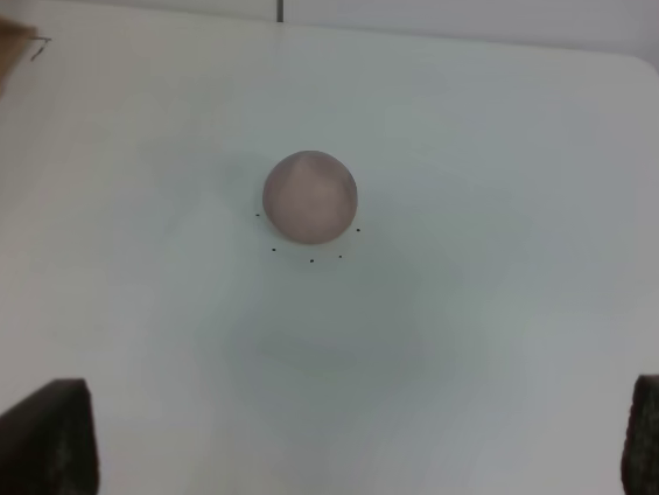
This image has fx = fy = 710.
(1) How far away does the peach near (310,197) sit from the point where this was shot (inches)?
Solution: 18.7 in.
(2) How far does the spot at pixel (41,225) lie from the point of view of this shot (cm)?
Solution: 52.2 cm.
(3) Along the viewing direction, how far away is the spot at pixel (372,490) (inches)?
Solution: 15.6 in.
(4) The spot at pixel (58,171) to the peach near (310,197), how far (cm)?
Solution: 21.7 cm.
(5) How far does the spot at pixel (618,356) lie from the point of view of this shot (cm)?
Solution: 46.4 cm.
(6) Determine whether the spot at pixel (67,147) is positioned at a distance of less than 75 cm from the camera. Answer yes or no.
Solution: Yes.
